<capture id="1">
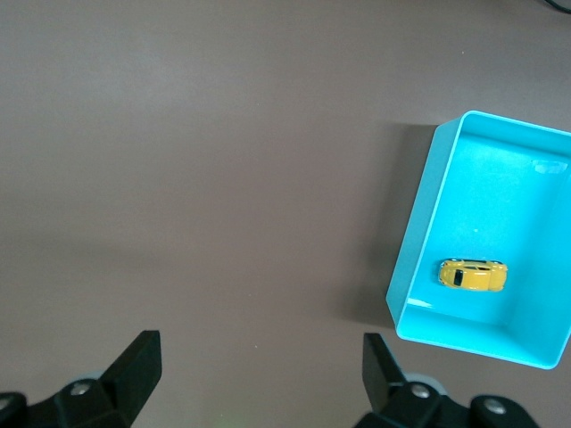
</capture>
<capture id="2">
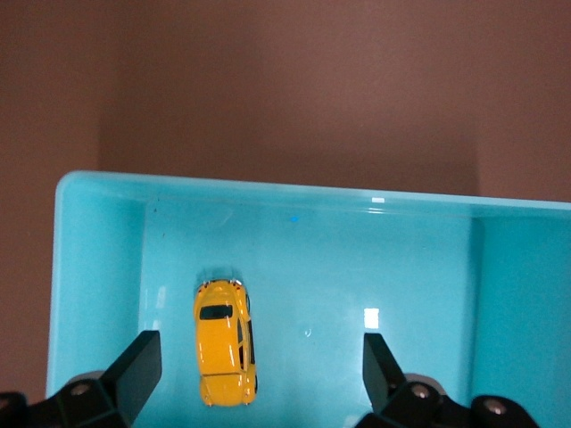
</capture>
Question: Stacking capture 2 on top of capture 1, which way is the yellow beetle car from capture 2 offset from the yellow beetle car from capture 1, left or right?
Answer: left

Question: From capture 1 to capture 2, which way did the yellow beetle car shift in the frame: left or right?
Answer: left

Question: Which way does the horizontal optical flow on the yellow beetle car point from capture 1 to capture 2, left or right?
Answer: left

